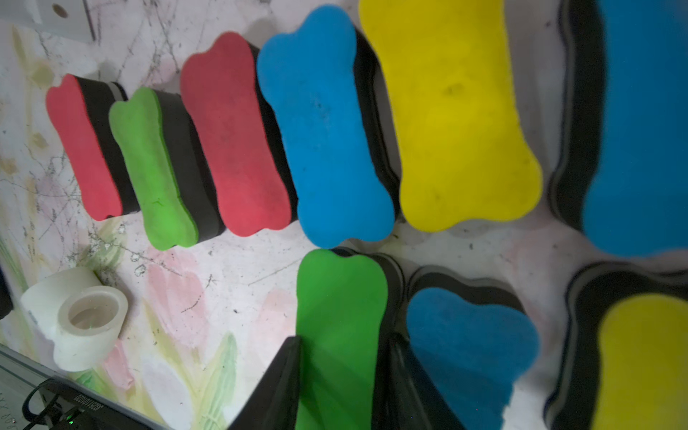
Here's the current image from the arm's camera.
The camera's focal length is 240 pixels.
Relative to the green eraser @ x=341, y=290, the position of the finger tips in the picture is lower.
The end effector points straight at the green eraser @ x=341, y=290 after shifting 0.000 meters to the left and 0.024 meters up.
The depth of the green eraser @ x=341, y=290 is 0.088 meters.
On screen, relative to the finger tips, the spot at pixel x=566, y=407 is lower.
